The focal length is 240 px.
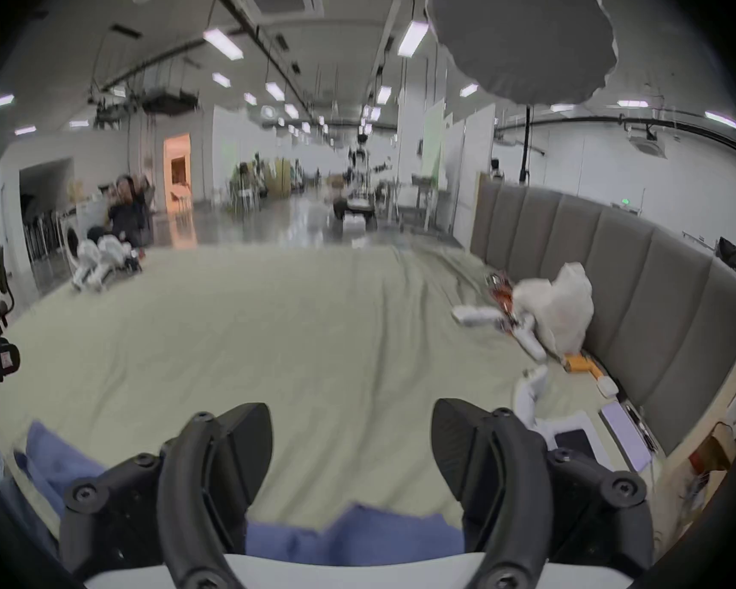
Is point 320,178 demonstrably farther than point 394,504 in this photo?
Yes

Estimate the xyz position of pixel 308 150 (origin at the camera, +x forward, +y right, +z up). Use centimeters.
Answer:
(595.6, -163.8, 405.8)

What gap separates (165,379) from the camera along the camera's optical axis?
30.0 centimetres

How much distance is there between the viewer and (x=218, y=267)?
0.742 metres

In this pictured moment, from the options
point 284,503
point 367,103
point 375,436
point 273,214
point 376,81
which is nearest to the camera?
point 284,503

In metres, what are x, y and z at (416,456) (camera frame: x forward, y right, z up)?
(0.262, 0.063, -0.206)

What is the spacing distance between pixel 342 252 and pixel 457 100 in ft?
22.702

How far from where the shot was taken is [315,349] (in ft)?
1.418

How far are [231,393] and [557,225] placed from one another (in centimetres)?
86.2

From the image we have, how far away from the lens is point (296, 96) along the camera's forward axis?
537.4 cm

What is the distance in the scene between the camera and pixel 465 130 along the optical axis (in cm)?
265.4

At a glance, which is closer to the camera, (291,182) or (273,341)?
(273,341)

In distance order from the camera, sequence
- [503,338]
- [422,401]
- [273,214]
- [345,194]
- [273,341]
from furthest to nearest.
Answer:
[273,214], [345,194], [503,338], [273,341], [422,401]

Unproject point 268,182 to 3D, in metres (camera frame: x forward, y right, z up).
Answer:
(5.936, -2.730, 3.115)

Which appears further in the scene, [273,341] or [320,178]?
[320,178]

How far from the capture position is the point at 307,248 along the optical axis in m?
0.966

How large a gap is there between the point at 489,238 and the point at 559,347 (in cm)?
60.6

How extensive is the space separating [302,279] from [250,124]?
735.1 centimetres

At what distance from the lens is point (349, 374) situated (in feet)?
1.261

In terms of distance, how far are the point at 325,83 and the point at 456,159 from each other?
17.923ft

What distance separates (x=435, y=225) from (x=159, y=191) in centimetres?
724.5

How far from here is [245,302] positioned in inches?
21.94

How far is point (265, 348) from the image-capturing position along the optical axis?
417 millimetres
